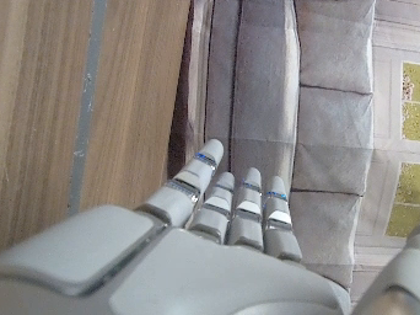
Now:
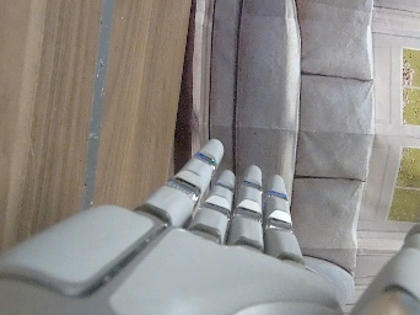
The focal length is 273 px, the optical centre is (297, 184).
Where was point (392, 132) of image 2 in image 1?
[391, 147]
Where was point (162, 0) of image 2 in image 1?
[158, 9]
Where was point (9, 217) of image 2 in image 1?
out of view
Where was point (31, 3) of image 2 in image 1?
[8, 18]
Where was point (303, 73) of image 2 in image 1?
[302, 85]
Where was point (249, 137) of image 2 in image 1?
[245, 149]
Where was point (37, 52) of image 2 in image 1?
[15, 70]
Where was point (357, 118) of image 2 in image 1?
[356, 132]
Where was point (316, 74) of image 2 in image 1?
[315, 86]
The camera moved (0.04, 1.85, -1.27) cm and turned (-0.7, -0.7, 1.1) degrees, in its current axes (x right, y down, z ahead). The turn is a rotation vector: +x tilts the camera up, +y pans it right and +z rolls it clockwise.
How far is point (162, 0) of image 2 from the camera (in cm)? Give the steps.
Match in image 1: (158, 9)
Lens distortion: small, but non-square pixels can throw off triangulation
Depth by eye ≈ 39.1 cm
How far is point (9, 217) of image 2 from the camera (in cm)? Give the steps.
Match in image 1: out of view, so can't triangulate
Depth by eye ≈ 18.1 cm
